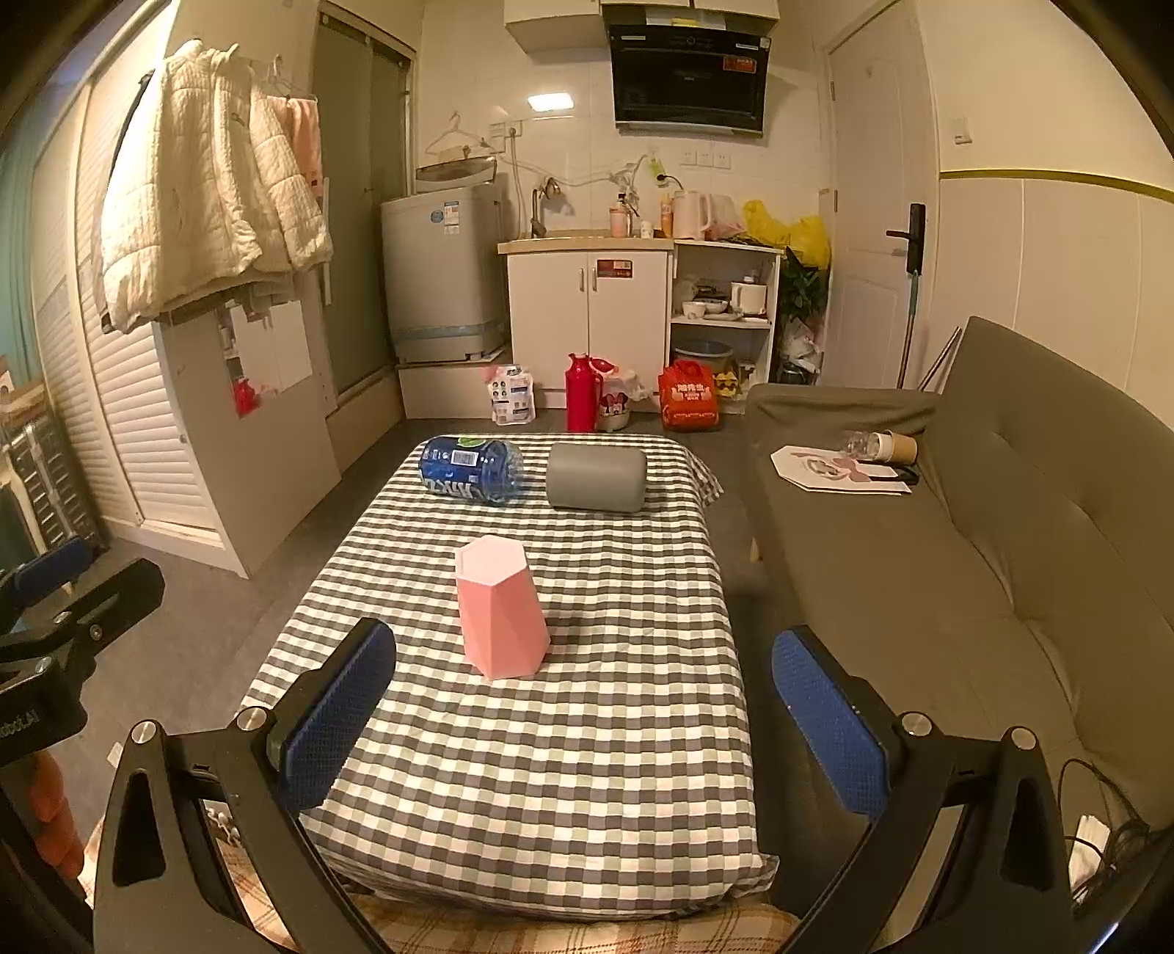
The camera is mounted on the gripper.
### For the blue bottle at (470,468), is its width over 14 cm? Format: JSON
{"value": false}

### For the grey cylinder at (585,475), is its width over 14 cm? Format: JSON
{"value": false}

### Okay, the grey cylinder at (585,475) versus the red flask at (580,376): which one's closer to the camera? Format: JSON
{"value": "grey cylinder"}

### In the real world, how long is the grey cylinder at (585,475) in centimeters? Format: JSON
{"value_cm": 10.2}

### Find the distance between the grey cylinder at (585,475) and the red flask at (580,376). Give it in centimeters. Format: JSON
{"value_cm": 124.8}

